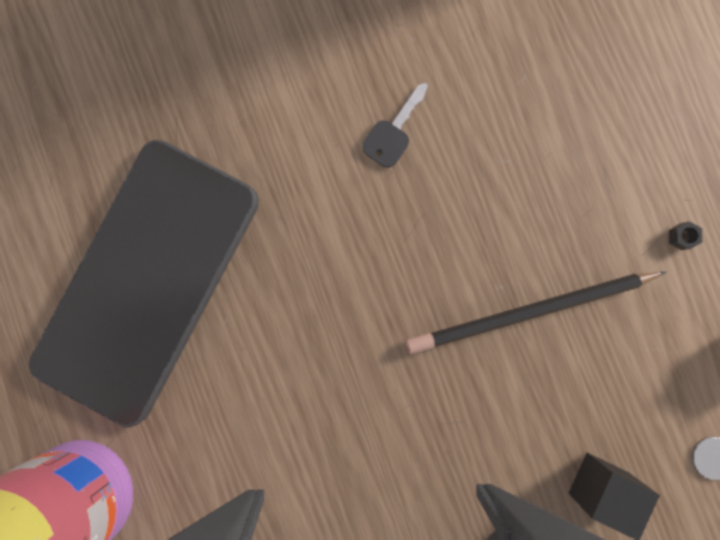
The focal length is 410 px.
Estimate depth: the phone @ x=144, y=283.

8.7 inches

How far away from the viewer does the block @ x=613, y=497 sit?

7.7 inches

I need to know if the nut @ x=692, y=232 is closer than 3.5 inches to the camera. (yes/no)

no

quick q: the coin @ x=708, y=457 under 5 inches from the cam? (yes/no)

no

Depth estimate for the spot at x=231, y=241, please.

8.7 inches

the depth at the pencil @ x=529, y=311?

8.5 inches

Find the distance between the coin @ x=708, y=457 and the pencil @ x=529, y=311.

4.8 inches

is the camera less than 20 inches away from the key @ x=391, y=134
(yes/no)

yes

